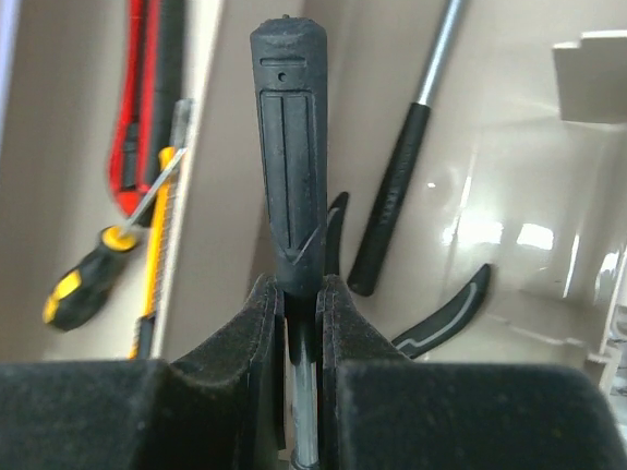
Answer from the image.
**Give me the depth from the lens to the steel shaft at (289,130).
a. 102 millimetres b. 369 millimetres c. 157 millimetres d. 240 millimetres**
a.

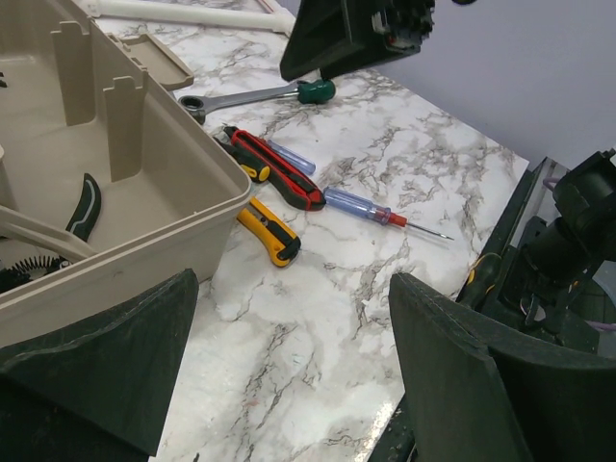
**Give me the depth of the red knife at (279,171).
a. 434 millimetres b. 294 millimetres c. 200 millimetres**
a.

